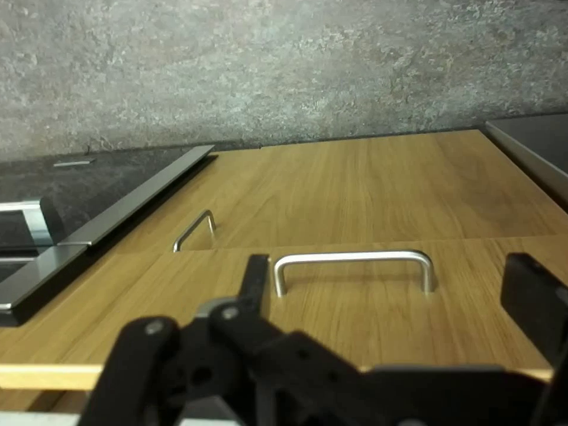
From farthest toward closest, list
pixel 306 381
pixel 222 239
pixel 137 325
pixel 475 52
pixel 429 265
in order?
pixel 475 52 → pixel 222 239 → pixel 429 265 → pixel 137 325 → pixel 306 381

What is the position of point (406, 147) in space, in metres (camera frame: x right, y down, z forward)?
(0.228, -0.123, 0.800)

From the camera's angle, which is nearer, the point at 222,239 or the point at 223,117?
the point at 222,239

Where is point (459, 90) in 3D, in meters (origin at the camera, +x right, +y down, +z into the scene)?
(0.375, -0.262, 0.914)

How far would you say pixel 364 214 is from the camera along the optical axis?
54.3 centimetres

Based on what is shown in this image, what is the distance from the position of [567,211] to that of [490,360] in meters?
0.348

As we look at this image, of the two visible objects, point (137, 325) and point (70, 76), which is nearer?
point (137, 325)

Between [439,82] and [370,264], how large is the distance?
721 mm

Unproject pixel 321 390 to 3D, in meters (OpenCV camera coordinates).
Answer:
(0.007, 0.034, 0.082)

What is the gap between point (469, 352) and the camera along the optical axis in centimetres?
22.9

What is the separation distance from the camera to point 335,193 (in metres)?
0.630

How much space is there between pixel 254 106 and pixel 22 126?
2.109ft

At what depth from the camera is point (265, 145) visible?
1.066 meters

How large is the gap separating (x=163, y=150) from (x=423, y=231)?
0.664m

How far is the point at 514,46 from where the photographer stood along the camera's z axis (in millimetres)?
861

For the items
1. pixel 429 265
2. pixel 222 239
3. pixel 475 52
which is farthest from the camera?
pixel 475 52

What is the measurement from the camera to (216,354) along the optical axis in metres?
0.114

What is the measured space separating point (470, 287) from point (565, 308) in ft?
0.547

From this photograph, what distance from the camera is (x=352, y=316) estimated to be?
0.899 feet

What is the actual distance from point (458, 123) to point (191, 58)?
0.620 meters

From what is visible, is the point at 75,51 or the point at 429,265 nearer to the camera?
the point at 429,265

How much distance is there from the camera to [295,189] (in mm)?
673

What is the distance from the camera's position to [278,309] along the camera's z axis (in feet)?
0.964
